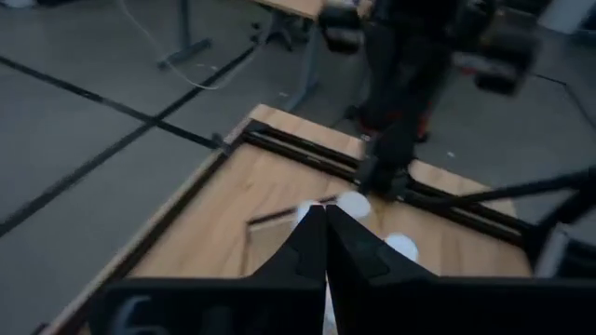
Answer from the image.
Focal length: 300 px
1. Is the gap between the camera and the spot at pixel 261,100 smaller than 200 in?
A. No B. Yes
B
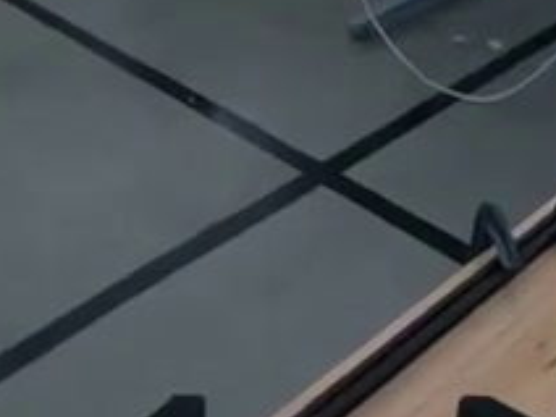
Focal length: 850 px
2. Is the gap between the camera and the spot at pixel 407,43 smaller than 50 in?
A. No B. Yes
A
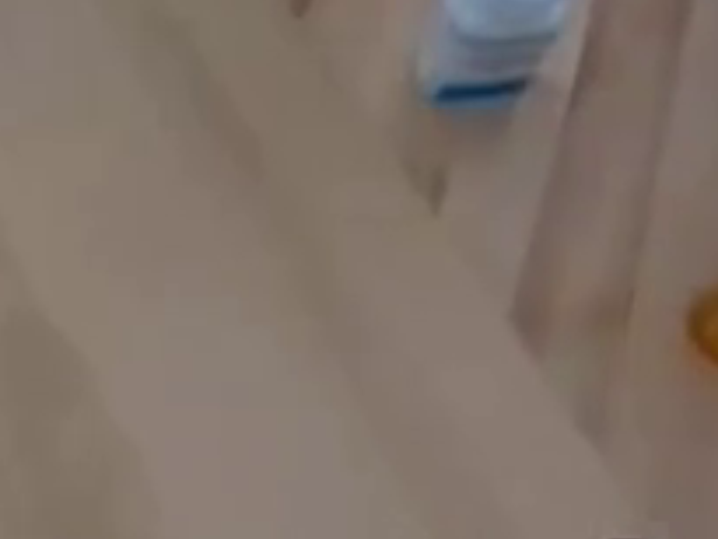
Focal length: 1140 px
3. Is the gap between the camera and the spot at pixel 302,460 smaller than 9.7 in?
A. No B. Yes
A
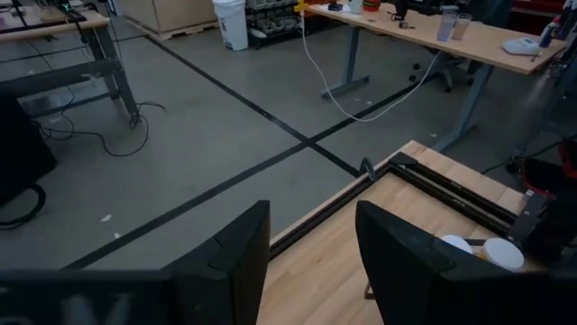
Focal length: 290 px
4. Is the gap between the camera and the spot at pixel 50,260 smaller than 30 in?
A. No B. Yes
A
